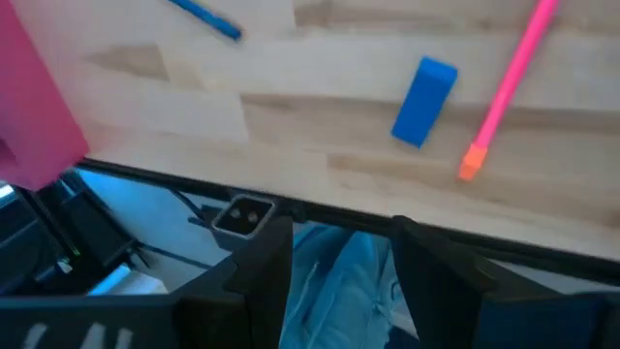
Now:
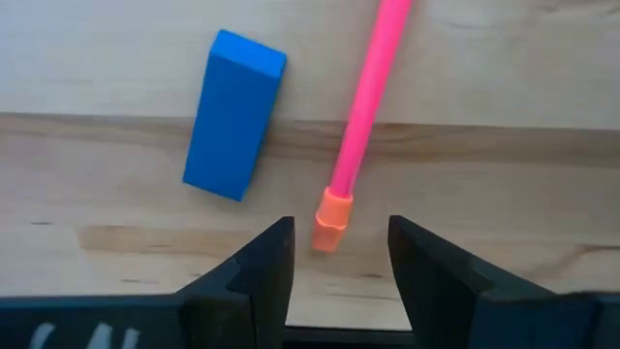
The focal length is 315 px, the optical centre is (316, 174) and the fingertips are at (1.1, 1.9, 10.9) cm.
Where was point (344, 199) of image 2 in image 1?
[482, 150]
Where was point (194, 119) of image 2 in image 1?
[402, 103]
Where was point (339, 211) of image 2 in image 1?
[478, 157]
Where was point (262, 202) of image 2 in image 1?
[432, 148]
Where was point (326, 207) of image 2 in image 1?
[471, 154]
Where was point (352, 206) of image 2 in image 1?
[486, 154]
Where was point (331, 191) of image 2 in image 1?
[475, 145]
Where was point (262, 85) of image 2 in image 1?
[442, 86]
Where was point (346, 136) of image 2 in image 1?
[488, 115]
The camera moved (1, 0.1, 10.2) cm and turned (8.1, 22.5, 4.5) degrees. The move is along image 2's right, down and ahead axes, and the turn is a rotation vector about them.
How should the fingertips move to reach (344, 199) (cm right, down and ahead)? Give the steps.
Same point in image 1: (482, 150)
Lens distortion: small, but the point shifts too little to triangulate reliably
Depth ≈ 10.2 cm
Right of the camera = (x − centre x) × depth / focal length = (344 − 316) × 10.2 / 315 = 0.9 cm
Down from the camera = (y − centre y) × depth / focal length = (199 − 174) × 10.2 / 315 = 0.8 cm
Offset = (right, down, depth) − fingertips = (0.9, 0.8, 10.2) − (1.1, 1.9, 10.9) = (-0.2, -1.1, -0.7) cm
Is that point where the fingertips would close? maybe
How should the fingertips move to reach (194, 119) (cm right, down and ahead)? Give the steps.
Same point in image 1: (402, 103)
Lens distortion: small
With the camera's turn undone = (402, 103) rotated by (-8.1, -22.5, -4.5) degrees = (272, 149)
Disparity in x = 272 − 194 = 78 px
Pixels from centre = 272 − 316 = -44 px
Depth = (focal length × move right − pixels from centre × move ahead) / disparity = (315 × 1 − (-44) × 10.2) / 78 = (315 − (-448.8)) / 78 = 763.8 / 78 = 9.8 cm
Right of the camera = (x − centre x) × depth / focal length = (194 − 316) × 9.8 / 315 = -3.8 cm
Down from the camera = (y − centre y) × depth / focal length = (119 − 174) × 9.8 / 315 = -1.7 cm
Offset = (right, down, depth) − fingertips = (-3.8, -1.7, 9.8) − (1.1, 1.9, 10.9) = (-4.9, -3.6, -1.1) cm
Is that point where the fingertips would close? no
